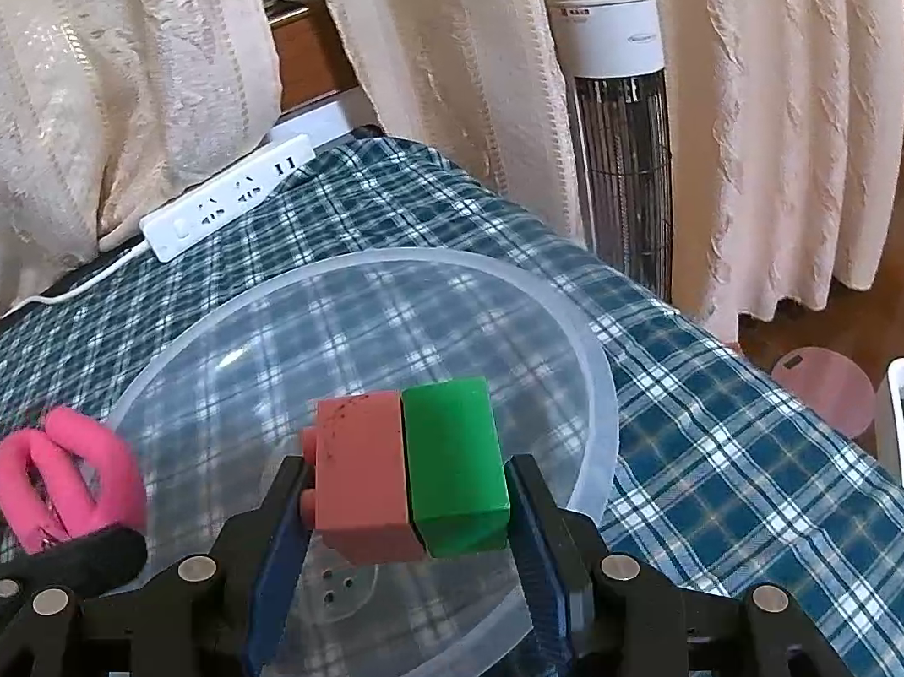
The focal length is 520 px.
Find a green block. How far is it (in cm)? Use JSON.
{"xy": [459, 491], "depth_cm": 9.8}
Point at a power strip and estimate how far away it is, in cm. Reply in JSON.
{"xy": [205, 209], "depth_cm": 45.4}
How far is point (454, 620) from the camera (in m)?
0.145
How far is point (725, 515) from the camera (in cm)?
13.8
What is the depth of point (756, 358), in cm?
99.7
